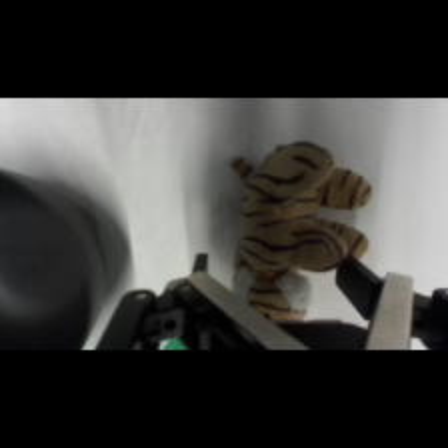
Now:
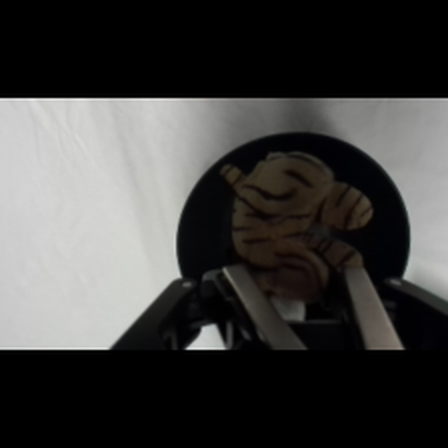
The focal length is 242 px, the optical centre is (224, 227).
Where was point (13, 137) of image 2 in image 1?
out of view
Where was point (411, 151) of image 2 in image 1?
[167, 189]
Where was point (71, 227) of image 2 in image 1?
out of view
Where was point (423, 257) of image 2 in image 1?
hidden
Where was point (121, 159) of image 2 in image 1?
out of view
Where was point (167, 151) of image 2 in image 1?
out of view
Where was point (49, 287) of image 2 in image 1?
out of view
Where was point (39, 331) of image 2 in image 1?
out of view
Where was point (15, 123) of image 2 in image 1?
out of view
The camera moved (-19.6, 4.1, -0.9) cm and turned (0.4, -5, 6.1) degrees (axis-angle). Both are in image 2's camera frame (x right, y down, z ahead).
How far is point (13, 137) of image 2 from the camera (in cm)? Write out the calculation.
Same point in image 1: out of view, so can't triangulate
Depth ≈ 25.2 cm
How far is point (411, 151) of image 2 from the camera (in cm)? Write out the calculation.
Same point in image 1: (167, 189)
Lens distortion: small
Corrected for the turn = (167, 189) rotated by (-0.4, 5, -6.1) degrees = (185, 196)
Shift in x = 185 - 411 = -226 px
Pixels from centre = 185 - 224 = -39 px
Depth = (focal length · move right - pixels from centre · move ahead) / shift = (242 · (-19.6) - (-39) · (-0.9)) / (-226) = (-4743.2 - 35.1) / (-226) = -4778.3 / (-226) = 21.1 cm
